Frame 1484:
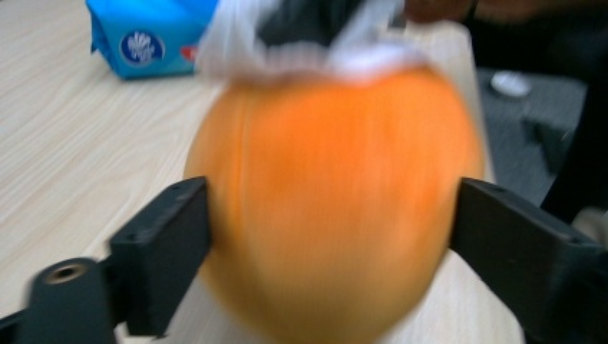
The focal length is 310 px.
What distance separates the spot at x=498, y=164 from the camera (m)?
1.134m
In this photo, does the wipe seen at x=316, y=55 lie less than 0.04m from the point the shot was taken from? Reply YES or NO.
NO
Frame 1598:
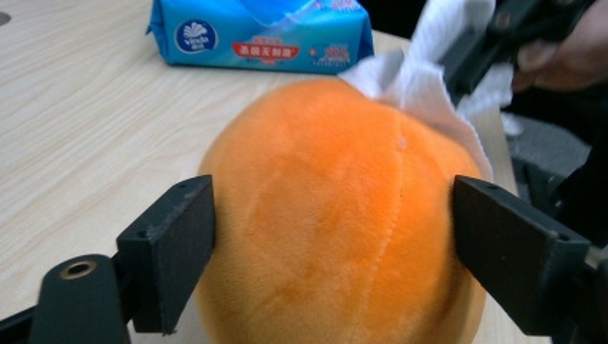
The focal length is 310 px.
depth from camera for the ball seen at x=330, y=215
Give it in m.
0.087m
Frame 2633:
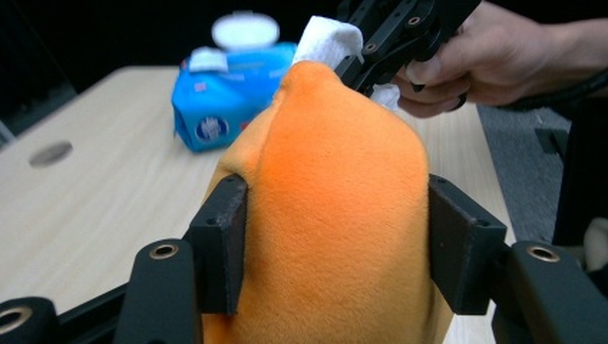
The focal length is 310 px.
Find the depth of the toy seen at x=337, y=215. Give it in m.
0.080m
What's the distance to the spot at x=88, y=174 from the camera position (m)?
0.356m
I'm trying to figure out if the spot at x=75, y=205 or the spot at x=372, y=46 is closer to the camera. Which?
The spot at x=372, y=46
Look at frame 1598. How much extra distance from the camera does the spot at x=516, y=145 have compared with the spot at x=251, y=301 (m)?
1.358m
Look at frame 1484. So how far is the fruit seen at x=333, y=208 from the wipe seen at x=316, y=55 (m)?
0.045m
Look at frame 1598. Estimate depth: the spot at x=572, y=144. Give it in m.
1.514m
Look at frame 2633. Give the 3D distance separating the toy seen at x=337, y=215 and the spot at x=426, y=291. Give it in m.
0.034m
